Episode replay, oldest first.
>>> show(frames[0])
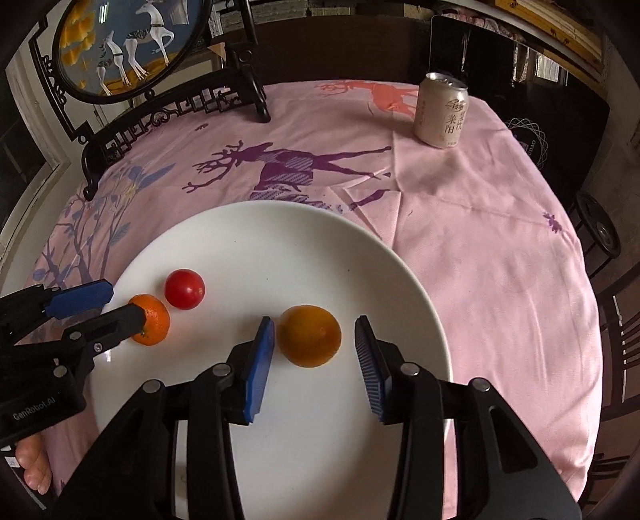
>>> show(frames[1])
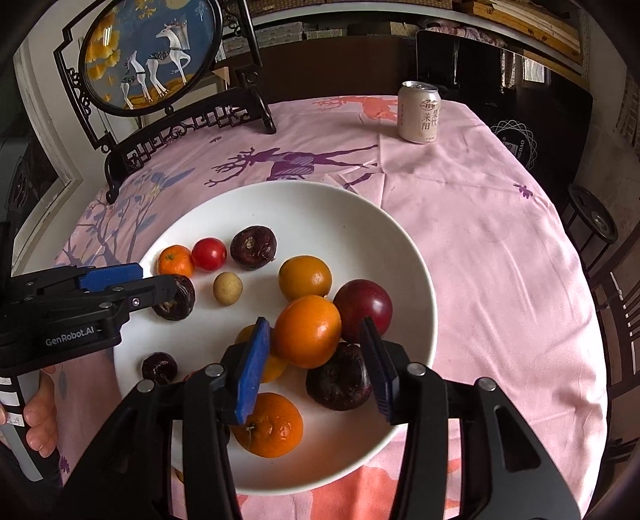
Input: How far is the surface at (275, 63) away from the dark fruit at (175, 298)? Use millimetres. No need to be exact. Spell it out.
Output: One thousand one hundred twenty-three millimetres
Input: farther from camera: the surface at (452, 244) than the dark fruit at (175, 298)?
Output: Yes
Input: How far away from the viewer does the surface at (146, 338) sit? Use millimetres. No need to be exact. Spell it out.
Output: One hundred seventy-three millimetres
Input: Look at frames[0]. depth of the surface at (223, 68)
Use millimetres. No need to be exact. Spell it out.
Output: Two hundred ninety-five millimetres
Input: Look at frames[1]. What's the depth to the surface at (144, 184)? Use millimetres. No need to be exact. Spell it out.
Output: Three hundred seventy-three millimetres
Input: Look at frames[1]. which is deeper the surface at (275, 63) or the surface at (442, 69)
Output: The surface at (442, 69)
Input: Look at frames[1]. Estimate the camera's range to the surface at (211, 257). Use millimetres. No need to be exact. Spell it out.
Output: One hundred ninety-nine millimetres
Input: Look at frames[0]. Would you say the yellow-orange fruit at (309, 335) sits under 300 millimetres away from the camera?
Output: Yes
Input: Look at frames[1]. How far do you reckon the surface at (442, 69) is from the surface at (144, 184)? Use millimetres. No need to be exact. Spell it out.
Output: Three thousand five hundred fifty-four millimetres
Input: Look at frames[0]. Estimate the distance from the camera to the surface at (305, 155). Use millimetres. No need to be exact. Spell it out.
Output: Two hundred sixty-four millimetres
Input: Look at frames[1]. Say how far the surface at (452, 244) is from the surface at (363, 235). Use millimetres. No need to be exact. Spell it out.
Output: Eighty-six millimetres
